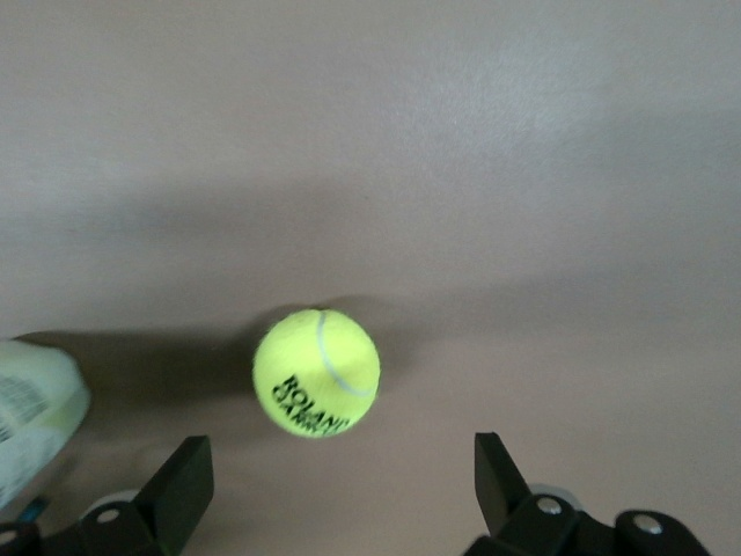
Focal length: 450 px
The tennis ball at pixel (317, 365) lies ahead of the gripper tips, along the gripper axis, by 58 mm.
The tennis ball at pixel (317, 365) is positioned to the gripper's left.
